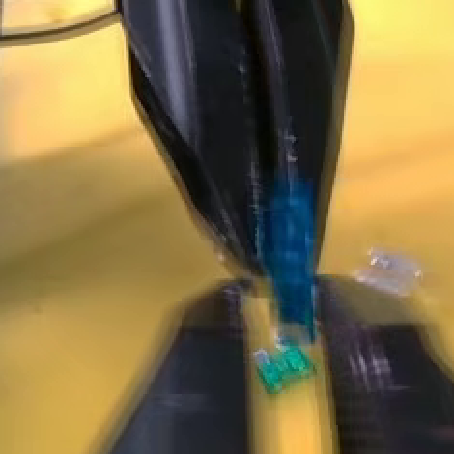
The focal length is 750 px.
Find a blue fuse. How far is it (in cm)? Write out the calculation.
Pixel: (292, 205)
Opposite edges: (288, 180), (288, 340)
Size in the image = 340 - 180 = 160 px
True size: about 2.0 cm
Depth = focal length * true size / size in the image = 750 * 2.0 / 160 = 9.4 cm
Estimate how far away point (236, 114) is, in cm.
10.1
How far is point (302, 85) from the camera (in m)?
0.10
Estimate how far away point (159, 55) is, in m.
0.11
